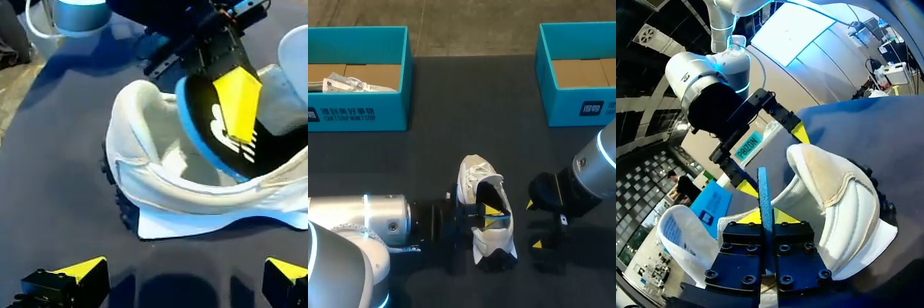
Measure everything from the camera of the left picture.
At what distance from the camera does pixel (44, 264) appear, in m?
Pixel (44, 264) sits about 0.181 meters away.
Is the black insole at (205, 131) further away from the camera than pixel (66, 158)?
nope
Depth-wise, pixel (285, 209) or pixel (151, 288): which comes first?
Should be pixel (285, 209).
Pixel (18, 155) and pixel (189, 190): which of them is farther from the lens?
Pixel (18, 155), it's more distant.
